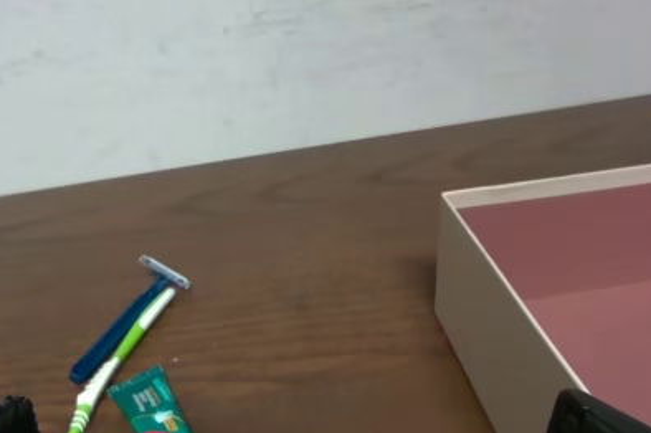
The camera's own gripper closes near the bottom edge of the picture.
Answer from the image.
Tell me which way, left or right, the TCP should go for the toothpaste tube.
Left.
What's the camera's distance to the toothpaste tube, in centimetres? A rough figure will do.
Roughly 31 cm.
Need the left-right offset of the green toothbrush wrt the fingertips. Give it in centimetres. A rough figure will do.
11 cm to the left.
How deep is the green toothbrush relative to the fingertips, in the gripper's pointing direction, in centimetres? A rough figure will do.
Roughly 17 cm.
